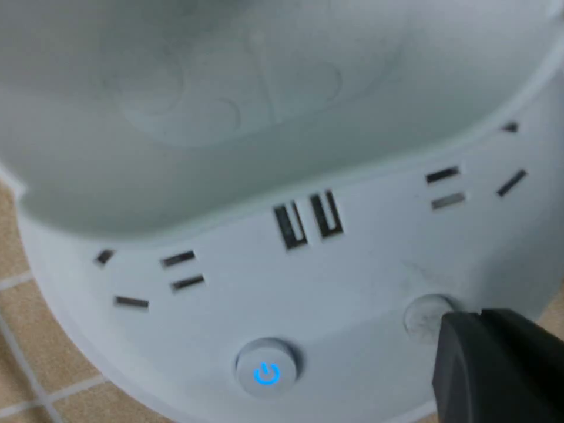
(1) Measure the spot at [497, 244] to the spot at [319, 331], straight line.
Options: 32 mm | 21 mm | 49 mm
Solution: 49 mm
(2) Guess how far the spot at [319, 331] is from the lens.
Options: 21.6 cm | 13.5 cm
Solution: 13.5 cm
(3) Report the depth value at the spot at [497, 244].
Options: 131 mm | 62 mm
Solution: 131 mm
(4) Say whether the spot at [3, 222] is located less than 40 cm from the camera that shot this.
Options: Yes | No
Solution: Yes
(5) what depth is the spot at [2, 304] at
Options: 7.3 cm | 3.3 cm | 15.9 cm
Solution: 15.9 cm
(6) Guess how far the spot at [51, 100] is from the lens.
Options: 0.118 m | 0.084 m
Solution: 0.084 m
